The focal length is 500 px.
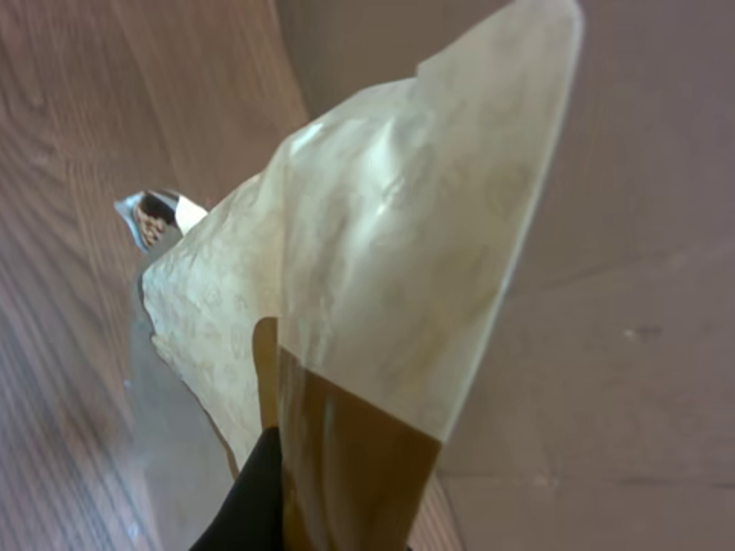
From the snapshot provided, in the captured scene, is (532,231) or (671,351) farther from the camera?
(532,231)

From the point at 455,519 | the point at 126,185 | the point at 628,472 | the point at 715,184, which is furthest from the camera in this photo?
the point at 455,519

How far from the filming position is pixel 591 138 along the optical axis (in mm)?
334

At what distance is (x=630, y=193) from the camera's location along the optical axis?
0.32 m

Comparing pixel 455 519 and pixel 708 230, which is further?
pixel 455 519

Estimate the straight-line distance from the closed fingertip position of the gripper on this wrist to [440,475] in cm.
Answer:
42.6

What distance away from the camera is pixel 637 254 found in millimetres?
324

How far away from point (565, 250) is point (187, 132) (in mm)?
327

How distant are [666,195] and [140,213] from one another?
1.198ft

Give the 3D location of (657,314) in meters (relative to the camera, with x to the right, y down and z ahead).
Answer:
(0.176, 0.024, 0.322)

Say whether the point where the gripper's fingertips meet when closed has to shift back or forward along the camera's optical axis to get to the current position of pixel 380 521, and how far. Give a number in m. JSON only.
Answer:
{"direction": "back", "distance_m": 0.033}

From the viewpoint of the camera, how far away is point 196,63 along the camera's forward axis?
461 mm

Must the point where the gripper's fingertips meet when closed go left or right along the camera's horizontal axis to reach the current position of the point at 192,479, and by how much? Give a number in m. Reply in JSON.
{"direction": "left", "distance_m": 0.118}

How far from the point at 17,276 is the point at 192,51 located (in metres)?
0.27

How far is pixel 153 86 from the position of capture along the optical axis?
426 millimetres

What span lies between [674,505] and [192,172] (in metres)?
0.43

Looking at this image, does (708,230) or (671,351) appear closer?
(708,230)

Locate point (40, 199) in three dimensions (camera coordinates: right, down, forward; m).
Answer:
(-0.242, -0.056, 0.343)

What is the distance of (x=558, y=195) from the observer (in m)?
0.36

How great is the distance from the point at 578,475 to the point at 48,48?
0.53 metres

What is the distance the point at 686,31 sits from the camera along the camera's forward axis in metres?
0.29

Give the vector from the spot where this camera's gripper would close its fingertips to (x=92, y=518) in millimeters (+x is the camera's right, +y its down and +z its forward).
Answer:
(-170, 125, 213)

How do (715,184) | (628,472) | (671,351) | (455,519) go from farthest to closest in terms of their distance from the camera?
(455,519), (628,472), (671,351), (715,184)

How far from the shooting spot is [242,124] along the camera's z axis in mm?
472

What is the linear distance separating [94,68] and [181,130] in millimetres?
86

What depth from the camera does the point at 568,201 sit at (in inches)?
13.83

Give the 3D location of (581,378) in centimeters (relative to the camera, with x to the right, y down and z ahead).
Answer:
(14.8, 7.2, 36.4)
